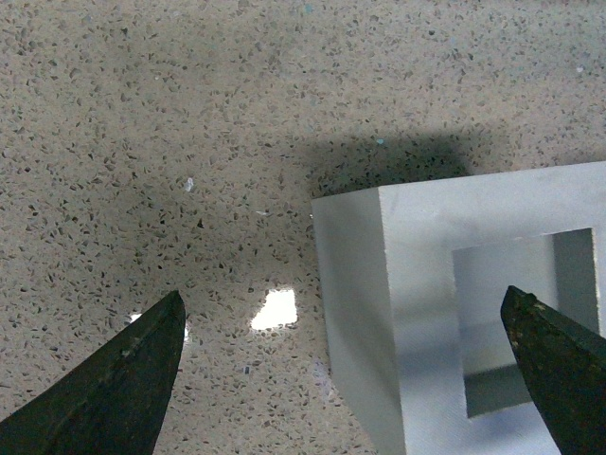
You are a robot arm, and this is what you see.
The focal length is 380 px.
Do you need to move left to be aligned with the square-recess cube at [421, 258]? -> no
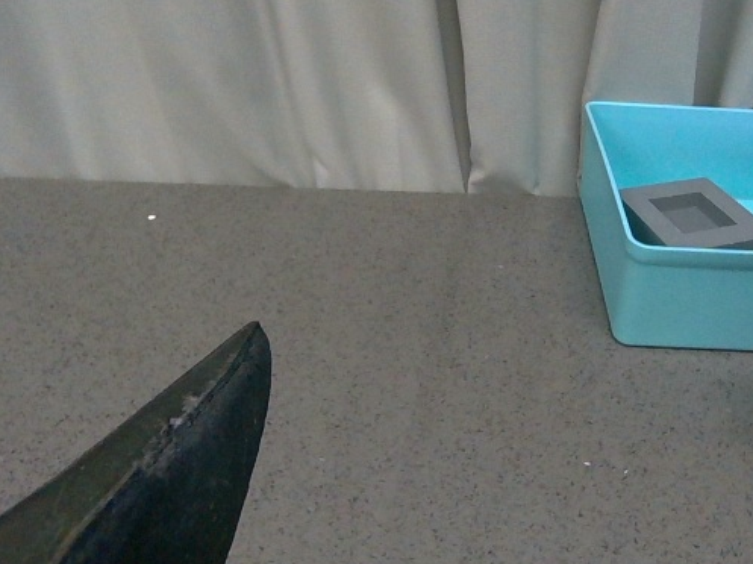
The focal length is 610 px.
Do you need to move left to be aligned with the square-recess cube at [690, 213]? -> no
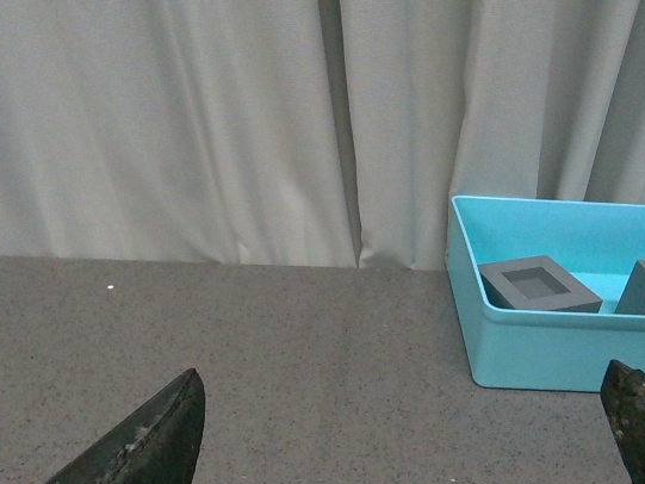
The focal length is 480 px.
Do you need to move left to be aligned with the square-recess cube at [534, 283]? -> no
